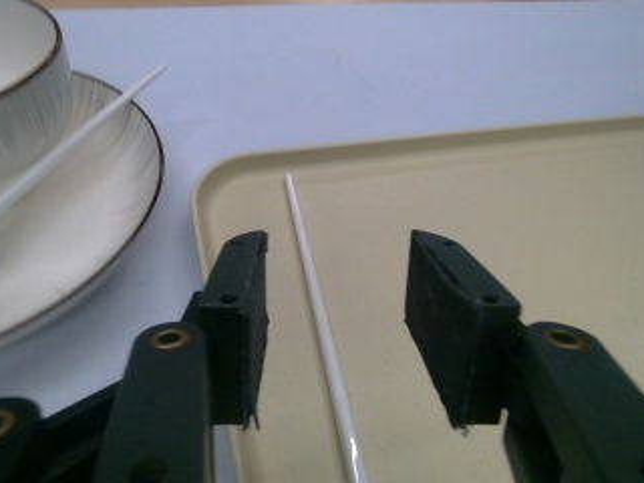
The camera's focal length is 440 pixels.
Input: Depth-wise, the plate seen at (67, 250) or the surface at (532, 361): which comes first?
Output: the surface at (532, 361)
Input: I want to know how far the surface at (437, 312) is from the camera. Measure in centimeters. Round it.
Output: 9 centimeters
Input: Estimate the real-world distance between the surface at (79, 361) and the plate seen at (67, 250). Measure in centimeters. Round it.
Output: 5 centimeters
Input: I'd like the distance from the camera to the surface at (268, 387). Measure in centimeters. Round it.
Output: 16 centimeters
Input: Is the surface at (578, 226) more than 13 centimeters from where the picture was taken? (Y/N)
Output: Y
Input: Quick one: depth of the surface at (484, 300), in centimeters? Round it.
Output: 8 centimeters
